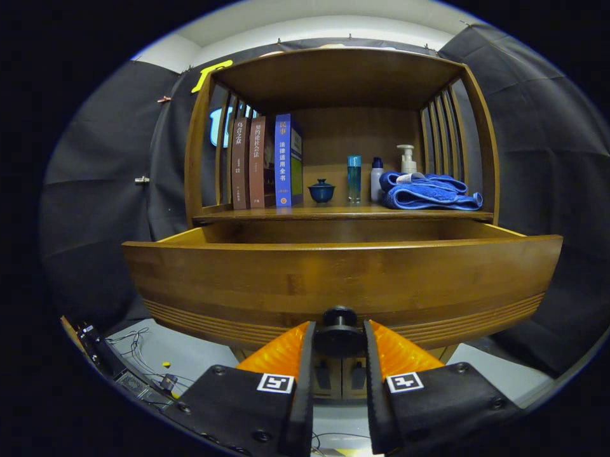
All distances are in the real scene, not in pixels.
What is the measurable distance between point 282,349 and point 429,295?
11.6cm

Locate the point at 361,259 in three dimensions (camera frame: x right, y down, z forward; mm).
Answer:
(39, 24, 138)

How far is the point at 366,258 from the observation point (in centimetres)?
13.8

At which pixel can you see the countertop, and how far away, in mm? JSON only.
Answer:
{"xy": [344, 212], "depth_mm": 306}

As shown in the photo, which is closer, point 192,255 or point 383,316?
point 383,316

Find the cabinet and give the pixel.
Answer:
[337, 76]

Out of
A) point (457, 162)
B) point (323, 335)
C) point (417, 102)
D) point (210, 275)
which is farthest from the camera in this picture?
point (417, 102)

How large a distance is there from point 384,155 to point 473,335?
59.8 centimetres

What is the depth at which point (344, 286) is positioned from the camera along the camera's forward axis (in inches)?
5.62

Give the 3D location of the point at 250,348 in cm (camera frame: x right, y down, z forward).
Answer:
(-5.8, 12.9, 16.3)

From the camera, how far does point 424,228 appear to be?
1.169 ft

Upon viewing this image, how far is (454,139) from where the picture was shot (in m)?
0.345

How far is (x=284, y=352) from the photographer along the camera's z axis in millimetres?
99

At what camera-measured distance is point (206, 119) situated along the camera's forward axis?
1.110 ft

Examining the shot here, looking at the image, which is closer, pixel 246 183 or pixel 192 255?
pixel 192 255

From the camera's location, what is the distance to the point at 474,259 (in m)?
0.122

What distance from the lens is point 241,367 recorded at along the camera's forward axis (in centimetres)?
8.0

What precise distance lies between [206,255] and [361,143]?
594 mm

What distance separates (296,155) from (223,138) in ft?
0.697
